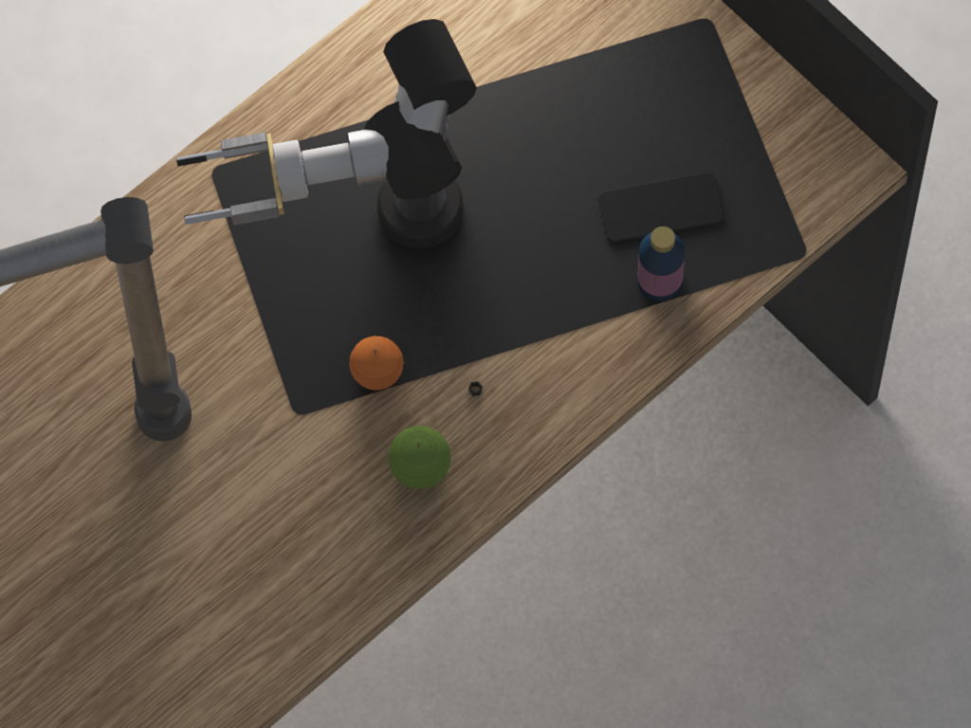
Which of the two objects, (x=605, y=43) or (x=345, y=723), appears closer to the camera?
(x=605, y=43)

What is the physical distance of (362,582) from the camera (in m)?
4.76

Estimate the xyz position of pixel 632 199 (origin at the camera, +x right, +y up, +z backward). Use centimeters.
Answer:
(19.0, 21.3, -496.1)

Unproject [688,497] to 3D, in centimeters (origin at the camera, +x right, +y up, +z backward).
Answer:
(29.7, -19.5, -560.9)

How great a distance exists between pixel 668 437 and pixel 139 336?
1.27m

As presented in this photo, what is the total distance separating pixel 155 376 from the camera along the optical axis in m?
4.69

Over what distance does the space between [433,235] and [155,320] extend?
495 mm

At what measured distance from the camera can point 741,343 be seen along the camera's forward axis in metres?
5.71

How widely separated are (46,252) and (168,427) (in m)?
0.50

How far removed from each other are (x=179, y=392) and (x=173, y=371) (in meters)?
0.03

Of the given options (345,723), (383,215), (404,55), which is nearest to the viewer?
(404,55)

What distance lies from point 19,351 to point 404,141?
63.1cm

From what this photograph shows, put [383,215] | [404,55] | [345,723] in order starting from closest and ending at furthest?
[404,55], [383,215], [345,723]

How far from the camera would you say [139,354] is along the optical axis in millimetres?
4637

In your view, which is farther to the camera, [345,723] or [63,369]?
[345,723]

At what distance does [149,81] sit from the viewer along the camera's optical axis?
5.90 m

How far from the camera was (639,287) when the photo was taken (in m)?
4.92

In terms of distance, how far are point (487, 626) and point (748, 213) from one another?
876mm

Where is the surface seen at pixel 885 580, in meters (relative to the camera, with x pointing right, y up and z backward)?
(0.578, -0.313, -5.552)

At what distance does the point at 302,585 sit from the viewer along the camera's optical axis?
476.1cm

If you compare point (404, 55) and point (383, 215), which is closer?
point (404, 55)

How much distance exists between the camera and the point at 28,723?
4.69m

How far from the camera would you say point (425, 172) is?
4.61m
